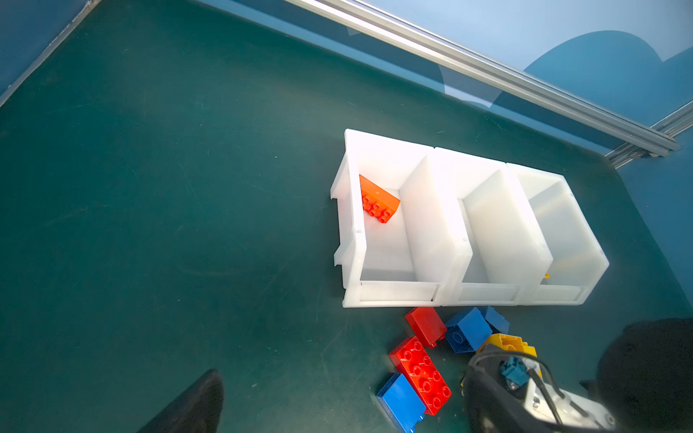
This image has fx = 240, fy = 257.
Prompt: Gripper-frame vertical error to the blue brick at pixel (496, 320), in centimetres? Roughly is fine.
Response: 13 centimetres down

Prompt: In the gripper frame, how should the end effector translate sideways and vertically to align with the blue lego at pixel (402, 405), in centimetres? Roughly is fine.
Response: 6 centimetres right and 15 centimetres down

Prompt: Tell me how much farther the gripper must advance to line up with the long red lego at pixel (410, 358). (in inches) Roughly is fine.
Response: 4 inches

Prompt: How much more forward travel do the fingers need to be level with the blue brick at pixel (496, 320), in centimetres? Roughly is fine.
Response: 15 centimetres

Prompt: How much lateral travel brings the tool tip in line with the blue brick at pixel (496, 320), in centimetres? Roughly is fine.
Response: 19 centimetres right

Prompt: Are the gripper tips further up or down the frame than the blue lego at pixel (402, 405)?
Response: up

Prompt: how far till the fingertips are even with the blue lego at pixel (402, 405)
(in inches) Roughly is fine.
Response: 3 inches

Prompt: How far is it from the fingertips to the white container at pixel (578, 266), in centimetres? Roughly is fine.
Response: 42 centimetres

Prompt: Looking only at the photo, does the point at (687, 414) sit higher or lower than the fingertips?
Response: lower

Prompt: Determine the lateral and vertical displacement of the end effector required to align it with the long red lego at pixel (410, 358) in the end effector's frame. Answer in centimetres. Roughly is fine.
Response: 7 centimetres right and 13 centimetres down

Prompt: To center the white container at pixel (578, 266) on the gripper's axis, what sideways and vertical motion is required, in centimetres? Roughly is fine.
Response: 34 centimetres right and 10 centimetres down

